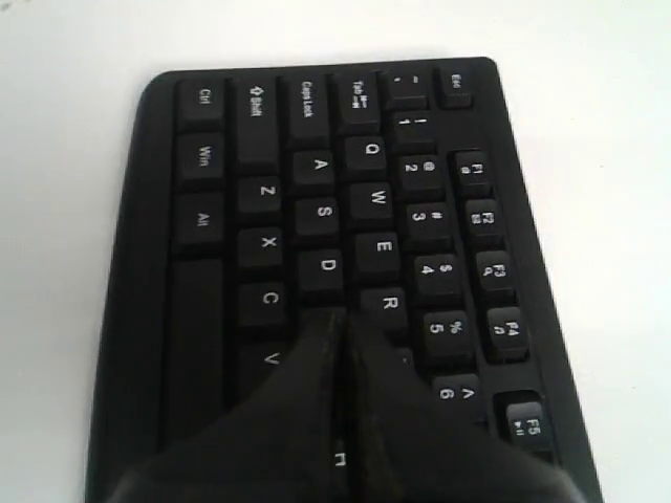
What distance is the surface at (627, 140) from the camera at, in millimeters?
219 millimeters

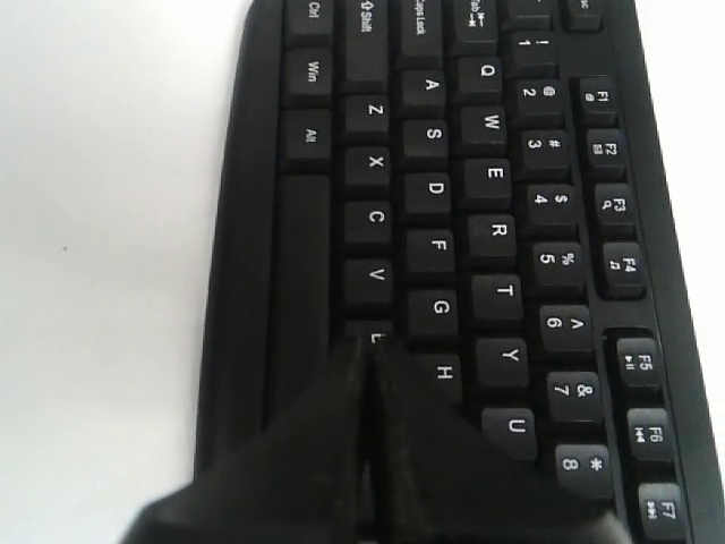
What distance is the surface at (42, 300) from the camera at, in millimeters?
185 millimeters

